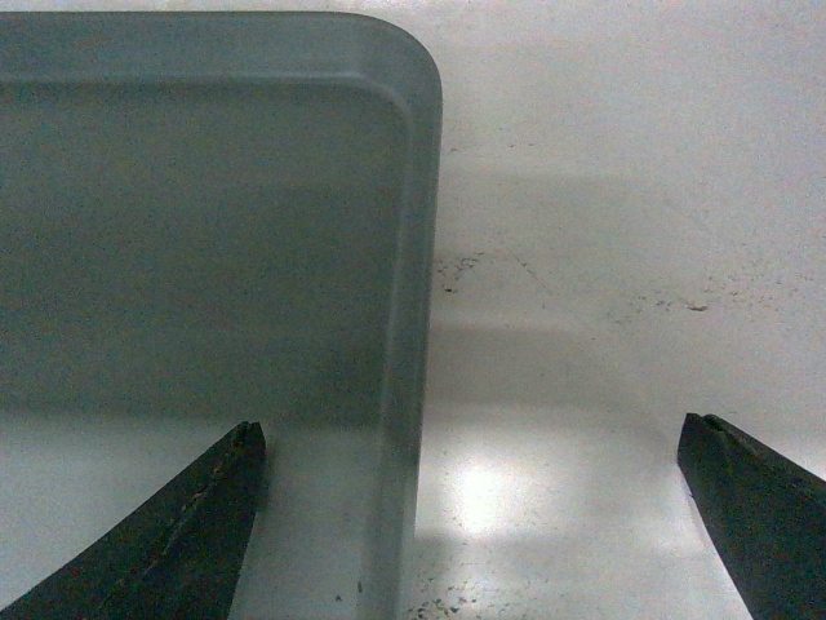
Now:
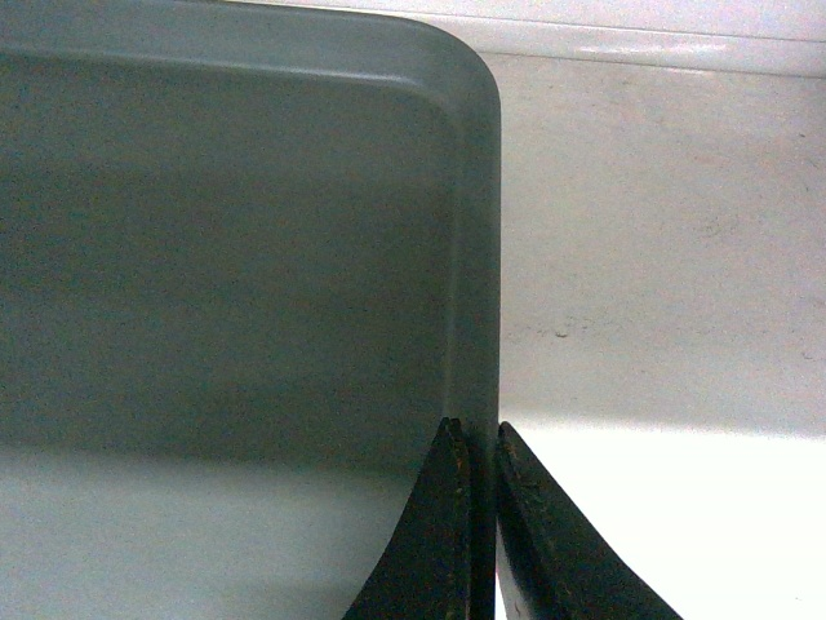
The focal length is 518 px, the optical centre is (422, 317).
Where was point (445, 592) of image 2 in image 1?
on the gripper
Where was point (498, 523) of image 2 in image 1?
on the gripper
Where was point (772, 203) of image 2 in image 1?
out of view
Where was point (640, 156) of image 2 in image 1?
[803, 29]
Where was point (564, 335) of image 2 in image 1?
[727, 301]
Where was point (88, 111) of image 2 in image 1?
out of view
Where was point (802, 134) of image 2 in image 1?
out of view
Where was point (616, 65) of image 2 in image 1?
out of view
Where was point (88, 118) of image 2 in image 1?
out of view
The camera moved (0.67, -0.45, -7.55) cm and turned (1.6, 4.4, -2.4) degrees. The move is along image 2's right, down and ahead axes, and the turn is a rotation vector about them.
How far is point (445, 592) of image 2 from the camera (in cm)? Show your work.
Match in image 1: it moves with the camera, so can't triangulate
Estimated depth ≈ 6.2 cm
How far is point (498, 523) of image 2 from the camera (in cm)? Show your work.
Match in image 1: it moves with the camera, so can't triangulate
Estimated depth ≈ 8.1 cm
